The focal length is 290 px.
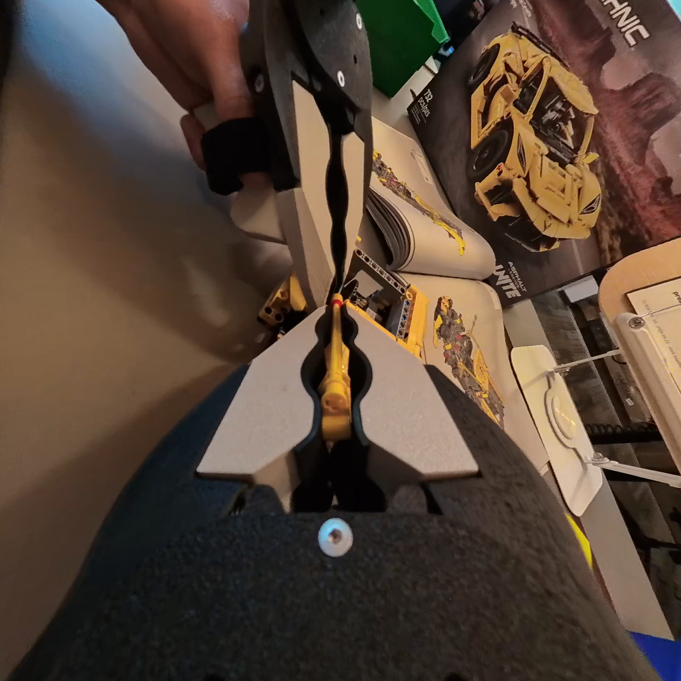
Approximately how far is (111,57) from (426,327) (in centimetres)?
32.3

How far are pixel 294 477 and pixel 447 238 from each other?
1.065 ft

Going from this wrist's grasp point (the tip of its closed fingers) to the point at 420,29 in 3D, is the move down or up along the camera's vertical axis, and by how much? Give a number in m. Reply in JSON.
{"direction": "up", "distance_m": 0.408}

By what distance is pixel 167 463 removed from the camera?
0.215 ft

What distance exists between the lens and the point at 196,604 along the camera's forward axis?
0.138 ft

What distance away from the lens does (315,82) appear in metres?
0.129

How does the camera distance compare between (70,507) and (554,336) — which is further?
(554,336)

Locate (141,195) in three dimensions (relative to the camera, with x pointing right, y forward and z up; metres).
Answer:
(-0.126, 0.181, 0.092)

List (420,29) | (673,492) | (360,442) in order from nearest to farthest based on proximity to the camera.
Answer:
(360,442) < (420,29) < (673,492)

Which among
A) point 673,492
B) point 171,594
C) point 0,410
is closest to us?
point 171,594

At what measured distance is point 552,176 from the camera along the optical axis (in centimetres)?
37.2

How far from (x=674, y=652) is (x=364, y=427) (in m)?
0.483

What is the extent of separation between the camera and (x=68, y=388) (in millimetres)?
131

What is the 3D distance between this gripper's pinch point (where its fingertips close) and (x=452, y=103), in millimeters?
485

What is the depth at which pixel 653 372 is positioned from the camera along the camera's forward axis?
282mm

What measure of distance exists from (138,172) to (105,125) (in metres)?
0.035

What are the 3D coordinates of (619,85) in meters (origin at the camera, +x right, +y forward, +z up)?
(0.311, 0.319, 0.285)

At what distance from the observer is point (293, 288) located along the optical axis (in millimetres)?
166

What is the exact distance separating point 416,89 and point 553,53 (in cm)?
28.7

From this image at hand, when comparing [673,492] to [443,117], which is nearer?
[443,117]

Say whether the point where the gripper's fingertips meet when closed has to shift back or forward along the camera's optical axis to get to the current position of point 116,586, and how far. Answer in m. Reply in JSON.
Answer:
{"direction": "back", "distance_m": 0.106}

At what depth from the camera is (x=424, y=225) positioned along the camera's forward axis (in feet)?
0.998

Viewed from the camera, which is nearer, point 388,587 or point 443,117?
point 388,587

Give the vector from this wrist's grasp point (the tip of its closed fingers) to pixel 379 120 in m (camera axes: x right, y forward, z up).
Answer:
(0.058, 0.270, 0.310)

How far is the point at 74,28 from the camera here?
19.2 cm

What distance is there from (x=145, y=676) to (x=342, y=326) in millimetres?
107

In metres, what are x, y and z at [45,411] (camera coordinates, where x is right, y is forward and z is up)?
(-0.128, 0.124, -0.031)
